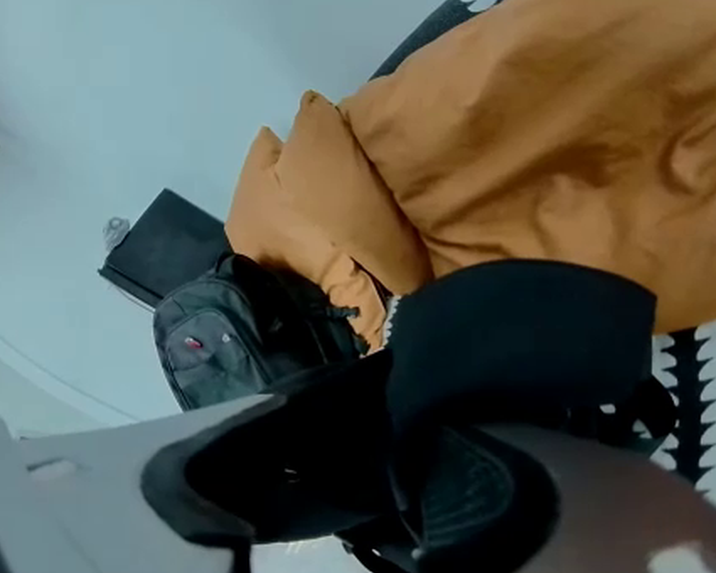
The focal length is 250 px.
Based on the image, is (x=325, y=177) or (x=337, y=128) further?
(x=325, y=177)

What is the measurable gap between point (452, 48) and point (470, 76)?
54mm

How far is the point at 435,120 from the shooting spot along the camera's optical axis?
0.215m

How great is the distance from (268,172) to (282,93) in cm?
17.3

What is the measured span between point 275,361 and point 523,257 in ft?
1.227

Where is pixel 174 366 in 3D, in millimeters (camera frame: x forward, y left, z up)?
(444, 376, -170)

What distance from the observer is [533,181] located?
0.194 metres

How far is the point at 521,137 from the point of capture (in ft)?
0.577

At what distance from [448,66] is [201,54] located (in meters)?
0.528

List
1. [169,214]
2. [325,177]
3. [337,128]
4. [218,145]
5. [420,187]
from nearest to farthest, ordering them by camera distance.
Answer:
1. [420,187]
2. [337,128]
3. [325,177]
4. [218,145]
5. [169,214]

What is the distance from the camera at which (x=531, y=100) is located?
15.2 centimetres

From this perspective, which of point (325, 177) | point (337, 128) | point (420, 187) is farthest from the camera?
point (325, 177)

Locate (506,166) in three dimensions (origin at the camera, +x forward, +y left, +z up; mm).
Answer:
(199, -135, 107)

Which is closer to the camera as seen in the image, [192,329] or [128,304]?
[192,329]

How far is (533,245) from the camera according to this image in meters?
0.209

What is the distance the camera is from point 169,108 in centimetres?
49.4

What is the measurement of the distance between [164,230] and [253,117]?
608mm

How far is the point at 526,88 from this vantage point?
0.148 m

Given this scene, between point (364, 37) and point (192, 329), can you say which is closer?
point (364, 37)

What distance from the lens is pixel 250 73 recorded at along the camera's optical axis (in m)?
0.393

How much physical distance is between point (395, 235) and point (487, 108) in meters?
0.236

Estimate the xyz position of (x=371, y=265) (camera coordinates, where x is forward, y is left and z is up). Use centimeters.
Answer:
(46.8, -2.5, 3.9)

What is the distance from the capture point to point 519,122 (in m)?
0.168
